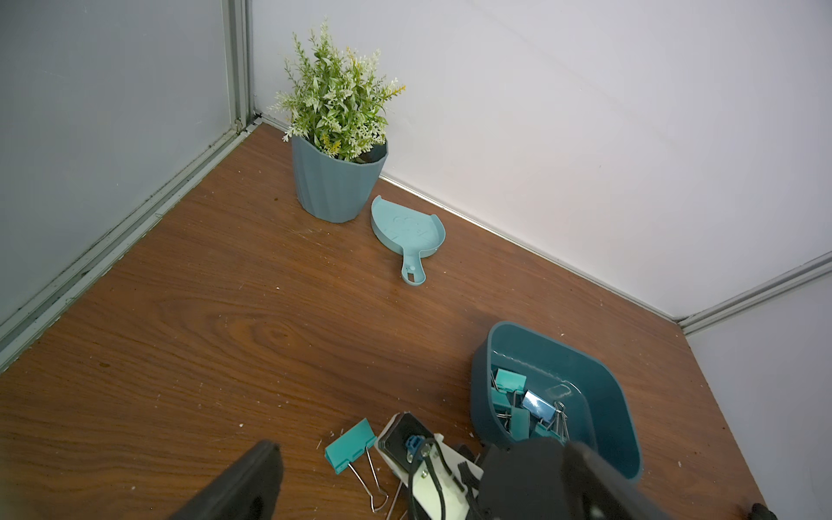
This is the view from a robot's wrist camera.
(1) Is moving up or moving down in the wrist cam view what aims the gripper at the teal binder clip located at 342,452?
[A] down
[B] up
Solution: [A]
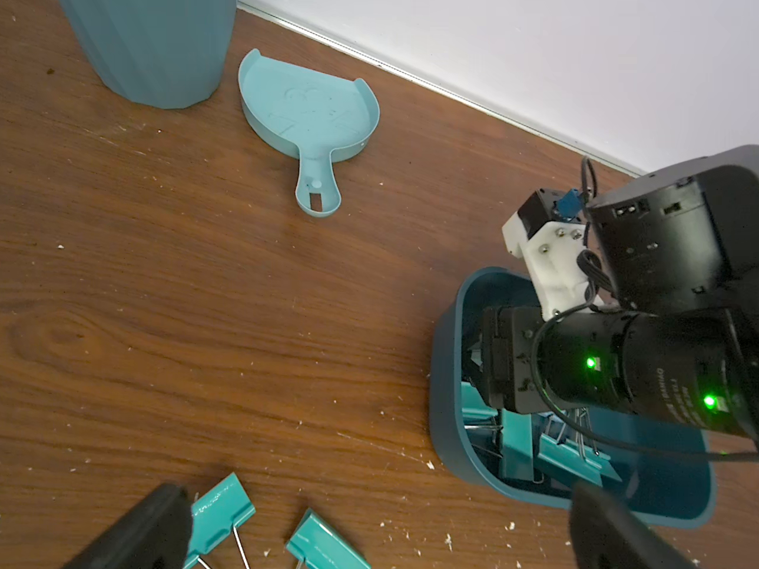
(2) Is moving up or moving down in the wrist cam view what aims the gripper at the light-teal dustpan located at 312,113?
[A] down
[B] up
Solution: [B]
